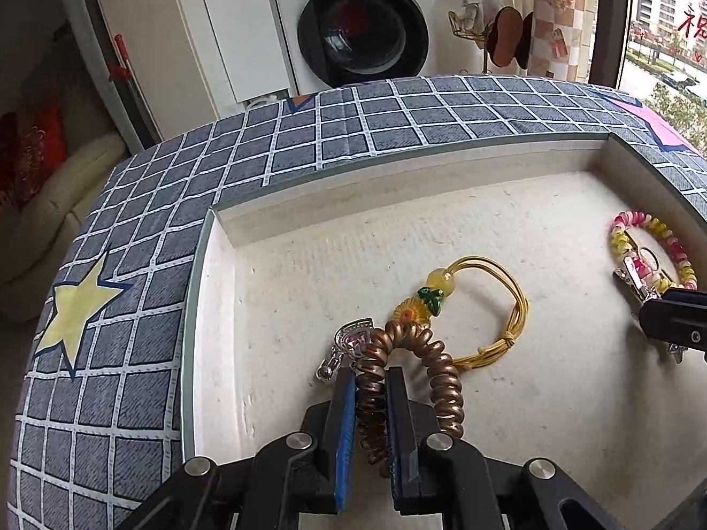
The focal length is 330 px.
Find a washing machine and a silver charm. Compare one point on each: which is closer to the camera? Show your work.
Washing machine: at (378, 37), depth ≈ 89.6 cm
Silver charm: at (348, 343), depth ≈ 13.8 cm
Comparison: 13.8 < 89.6
Closer to the camera: silver charm
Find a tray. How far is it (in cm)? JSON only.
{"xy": [292, 263], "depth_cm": 17.8}
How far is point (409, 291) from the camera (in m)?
0.157
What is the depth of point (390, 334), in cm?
12.6
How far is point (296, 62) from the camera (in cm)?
103.9
